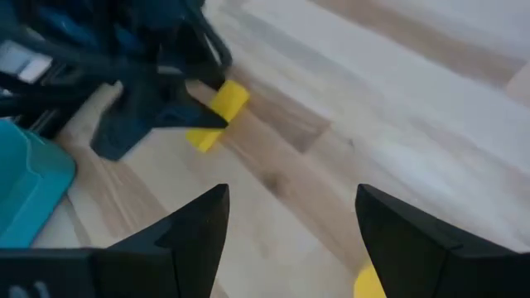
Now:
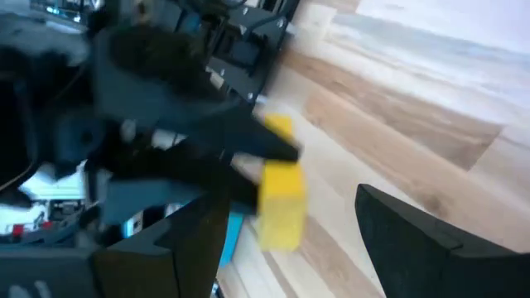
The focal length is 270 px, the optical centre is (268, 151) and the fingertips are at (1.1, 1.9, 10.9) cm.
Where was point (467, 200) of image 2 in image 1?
[298, 179]
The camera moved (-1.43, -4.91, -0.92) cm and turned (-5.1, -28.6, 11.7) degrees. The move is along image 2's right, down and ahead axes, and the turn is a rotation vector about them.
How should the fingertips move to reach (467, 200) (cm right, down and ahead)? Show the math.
In image 1: (298, 179)
Lens distortion: small
Corrected for the turn = (298, 179) rotated by (5.1, 28.6, -11.7) degrees = (459, 134)
Disparity in y = 134 − 200 = -66 px
Pixels from centre = 134 − 151 = -17 px
Depth = (focal length × move down − pixels from centre × move ahead) ÷ disparity = (270 × (-4.91) − (-17) × (-0.92)) ÷ (-66) = (-1325.7 − 15.64) ÷ (-66) = -1341.34 ÷ (-66) = 20.3 cm
Right of the camera ≈ 15.2 cm
Down from the camera ≈ 3.8 cm
From the fingertips = (right, down, depth) − fingertips = (15.2, 3.8, 20.3) − (1.1, 1.9, 10.9) = (14.1, 1.9, 9.4) cm
Between the fingers? no
